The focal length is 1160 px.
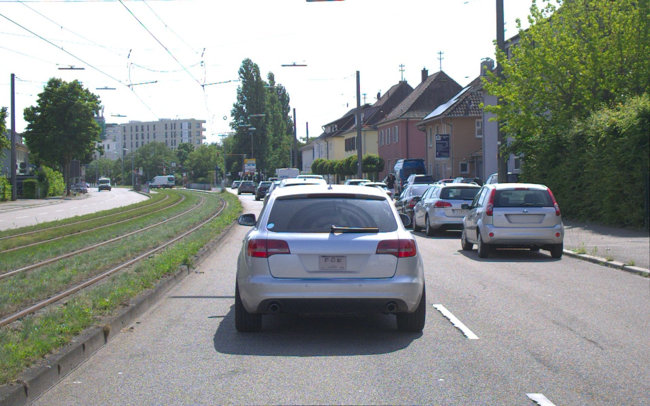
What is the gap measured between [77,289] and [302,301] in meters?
5.53

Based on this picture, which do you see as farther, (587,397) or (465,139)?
(465,139)

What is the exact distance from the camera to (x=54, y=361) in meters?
8.76

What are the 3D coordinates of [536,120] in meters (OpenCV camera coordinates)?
(7.57, -2.76, 41.21)

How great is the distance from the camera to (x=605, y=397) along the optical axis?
8.27 m

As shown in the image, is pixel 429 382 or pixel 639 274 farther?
pixel 639 274

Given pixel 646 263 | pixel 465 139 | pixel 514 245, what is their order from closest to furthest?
pixel 646 263, pixel 514 245, pixel 465 139

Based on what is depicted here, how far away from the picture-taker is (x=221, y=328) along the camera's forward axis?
12.0 metres

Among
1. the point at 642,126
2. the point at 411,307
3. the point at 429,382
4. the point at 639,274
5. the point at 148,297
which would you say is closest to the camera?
the point at 429,382

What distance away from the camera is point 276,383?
8.79 metres

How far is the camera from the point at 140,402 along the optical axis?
794 cm

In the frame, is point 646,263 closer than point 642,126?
Yes

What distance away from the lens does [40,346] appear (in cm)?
924

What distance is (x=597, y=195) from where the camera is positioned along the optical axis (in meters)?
36.3

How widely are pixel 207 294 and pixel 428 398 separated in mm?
7698

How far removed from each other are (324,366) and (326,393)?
46.7 inches

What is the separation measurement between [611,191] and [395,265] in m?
26.5

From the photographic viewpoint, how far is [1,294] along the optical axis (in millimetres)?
14149

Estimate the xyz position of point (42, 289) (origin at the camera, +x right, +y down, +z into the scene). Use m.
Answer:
(-3.43, 1.11, 14.19)

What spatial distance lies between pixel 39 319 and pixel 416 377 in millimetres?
3738

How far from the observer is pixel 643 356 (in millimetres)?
10218

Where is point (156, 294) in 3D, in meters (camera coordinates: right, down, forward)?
(-2.01, 1.14, 14.03)

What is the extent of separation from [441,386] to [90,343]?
9.91 feet
